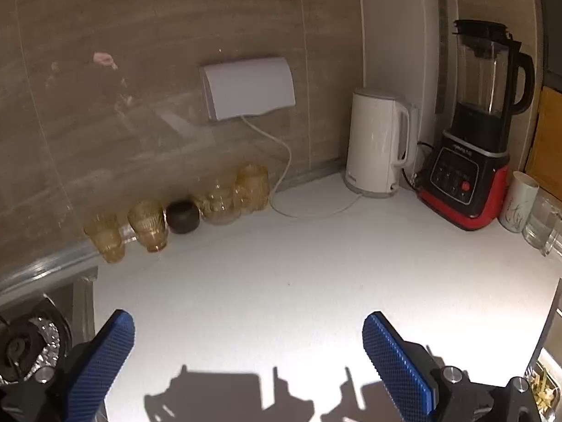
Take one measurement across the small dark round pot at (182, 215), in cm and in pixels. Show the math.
Physical size ≈ 7.7 cm
Edges: (176, 200), (189, 232)
Size in the image = sqrt((189 - 176)^2 + (232 - 200)^2) = 35 px
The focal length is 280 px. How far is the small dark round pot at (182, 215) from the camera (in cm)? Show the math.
Depth = focal length * physical size / size in the image = 280 * 7.7 / 35 = 61.6 cm
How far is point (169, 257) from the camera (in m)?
0.549
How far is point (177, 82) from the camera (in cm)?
48.1
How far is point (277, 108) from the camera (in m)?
0.552
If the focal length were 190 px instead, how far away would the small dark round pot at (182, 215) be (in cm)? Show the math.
Depth = focal length * physical size / size in the image = 190 * 7.7 / 35 = 41.8 cm
